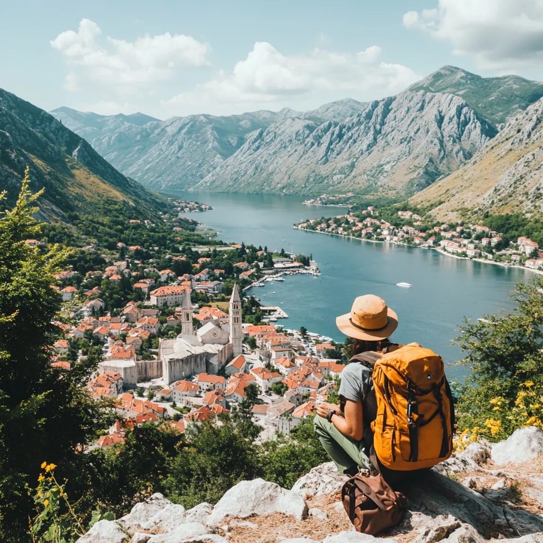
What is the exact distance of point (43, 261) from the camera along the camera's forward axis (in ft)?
19.5

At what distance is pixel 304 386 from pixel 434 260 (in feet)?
144

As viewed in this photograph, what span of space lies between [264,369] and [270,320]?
12.7 m

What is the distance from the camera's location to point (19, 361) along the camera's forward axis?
532 centimetres

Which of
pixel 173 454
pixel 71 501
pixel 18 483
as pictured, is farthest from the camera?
pixel 173 454

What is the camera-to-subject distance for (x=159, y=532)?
10.7 feet

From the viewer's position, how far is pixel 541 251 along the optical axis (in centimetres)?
5962

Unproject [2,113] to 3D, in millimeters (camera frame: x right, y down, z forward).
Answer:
(-44695, -26200, 74750)

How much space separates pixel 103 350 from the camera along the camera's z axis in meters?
31.7

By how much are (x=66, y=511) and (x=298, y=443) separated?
20.4ft

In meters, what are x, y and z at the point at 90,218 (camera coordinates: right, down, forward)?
(-27.86, -8.22, 69.44)

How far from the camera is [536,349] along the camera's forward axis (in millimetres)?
8070

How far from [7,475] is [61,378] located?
2004mm

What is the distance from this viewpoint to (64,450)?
5.42m

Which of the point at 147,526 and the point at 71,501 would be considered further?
the point at 71,501

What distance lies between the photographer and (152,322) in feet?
121

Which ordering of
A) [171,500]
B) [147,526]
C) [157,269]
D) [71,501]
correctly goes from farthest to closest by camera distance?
[157,269]
[171,500]
[71,501]
[147,526]

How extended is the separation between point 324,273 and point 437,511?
54.0 m

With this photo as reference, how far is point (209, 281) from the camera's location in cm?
5481

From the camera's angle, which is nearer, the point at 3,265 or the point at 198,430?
the point at 3,265

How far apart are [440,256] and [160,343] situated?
165 feet

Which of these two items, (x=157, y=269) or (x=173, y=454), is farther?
(x=157, y=269)

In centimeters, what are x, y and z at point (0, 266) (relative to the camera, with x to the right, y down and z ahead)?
(-321, -5, 533)
